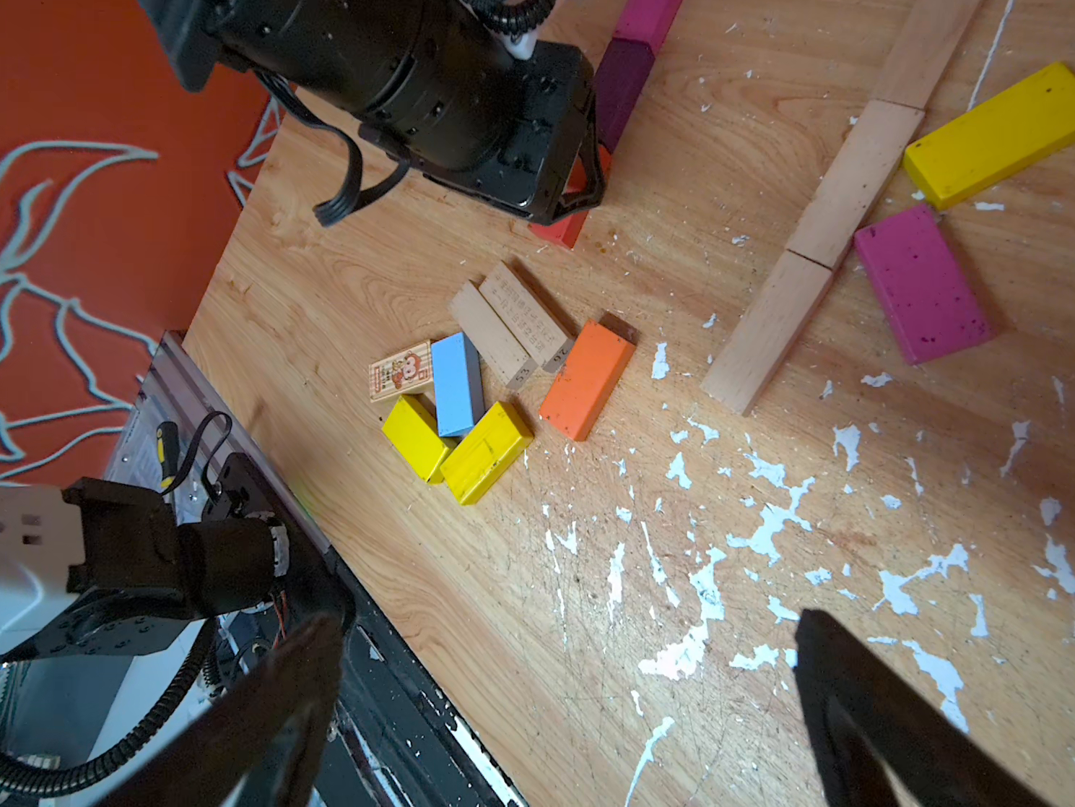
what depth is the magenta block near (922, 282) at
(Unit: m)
0.208 m
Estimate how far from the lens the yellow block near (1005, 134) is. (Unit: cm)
20.4 cm
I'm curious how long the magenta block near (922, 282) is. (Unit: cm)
6.1 cm
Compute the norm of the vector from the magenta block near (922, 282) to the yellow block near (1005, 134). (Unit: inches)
2.6 in
